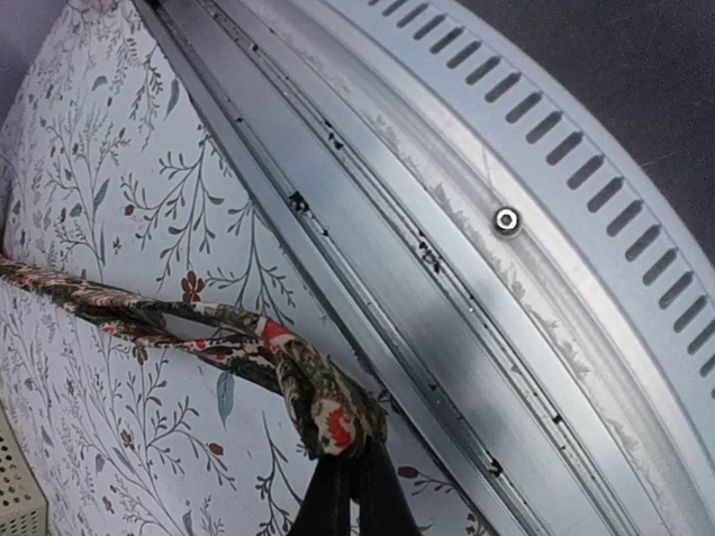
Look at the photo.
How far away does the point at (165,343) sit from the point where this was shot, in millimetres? 181 mm.
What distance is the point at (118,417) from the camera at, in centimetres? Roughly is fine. 22 cm.
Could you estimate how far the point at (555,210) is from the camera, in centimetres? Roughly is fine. 12 cm.
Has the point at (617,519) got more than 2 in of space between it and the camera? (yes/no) Yes.
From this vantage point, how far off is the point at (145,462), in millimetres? 205 mm.
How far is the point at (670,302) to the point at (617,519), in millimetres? 88 mm.
